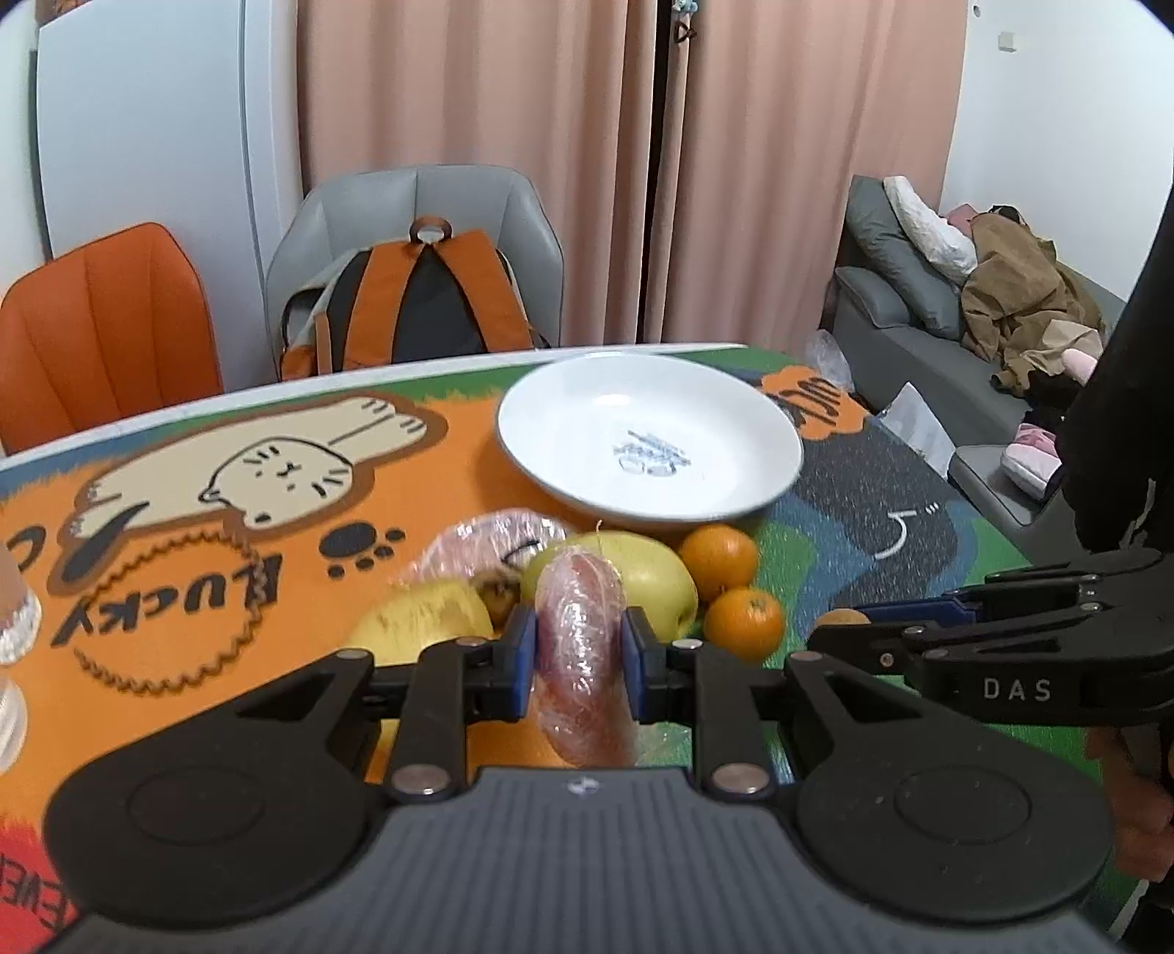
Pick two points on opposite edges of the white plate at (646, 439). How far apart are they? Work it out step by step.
True span ≈ 20.4 cm
Edges: (496, 429), (801, 449)
Span in pixels = √((801 − 496)² + (449 − 429)²) = 306 px
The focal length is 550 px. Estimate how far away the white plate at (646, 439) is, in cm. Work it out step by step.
Depth = focal length × true span / span in pixels = 550 × 20.4 / 306 = 36.7 cm
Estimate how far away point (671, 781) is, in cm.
5.9
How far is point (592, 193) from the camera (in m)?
1.434
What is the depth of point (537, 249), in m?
0.768
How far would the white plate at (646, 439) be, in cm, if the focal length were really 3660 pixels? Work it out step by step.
Depth = focal length × true span / span in pixels = 3660 × 20.4 / 306 = 244.0 cm
